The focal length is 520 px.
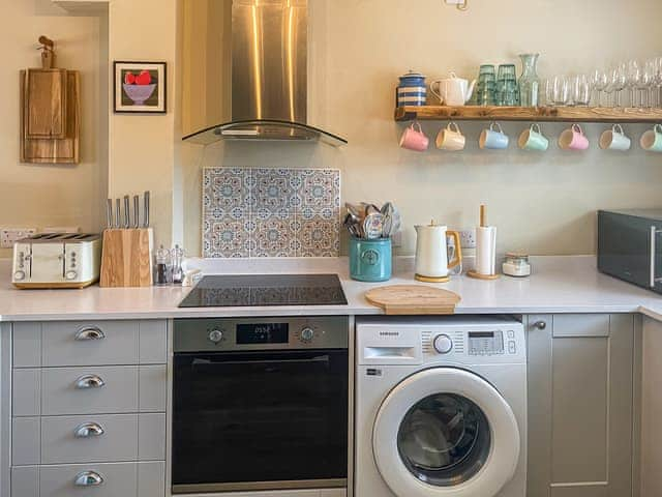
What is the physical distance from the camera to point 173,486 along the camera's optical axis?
1.80 meters

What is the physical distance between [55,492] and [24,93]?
165 cm

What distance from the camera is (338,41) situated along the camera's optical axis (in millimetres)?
2467

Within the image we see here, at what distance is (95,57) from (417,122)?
4.92 ft

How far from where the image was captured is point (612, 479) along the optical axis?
1.93 meters

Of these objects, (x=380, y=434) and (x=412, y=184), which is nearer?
(x=380, y=434)

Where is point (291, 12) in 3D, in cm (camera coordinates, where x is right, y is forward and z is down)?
(-17, 221, -99)

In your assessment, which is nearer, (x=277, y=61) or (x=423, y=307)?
(x=423, y=307)

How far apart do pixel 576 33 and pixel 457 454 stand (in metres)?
2.02

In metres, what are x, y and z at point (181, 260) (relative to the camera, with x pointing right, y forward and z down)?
(-0.65, 2.28, 0.05)

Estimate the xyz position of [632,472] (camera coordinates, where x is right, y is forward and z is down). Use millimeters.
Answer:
(1113, 1938, 826)

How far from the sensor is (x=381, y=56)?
2482 millimetres

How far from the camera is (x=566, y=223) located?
2584 millimetres

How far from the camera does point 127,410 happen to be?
5.79ft

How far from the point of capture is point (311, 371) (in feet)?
6.02

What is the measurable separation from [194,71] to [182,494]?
1.76m

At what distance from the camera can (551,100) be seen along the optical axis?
241 cm

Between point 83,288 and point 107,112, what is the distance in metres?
0.83

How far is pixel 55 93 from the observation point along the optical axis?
2299 millimetres

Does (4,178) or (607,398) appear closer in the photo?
(607,398)

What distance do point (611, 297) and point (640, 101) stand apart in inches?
41.5
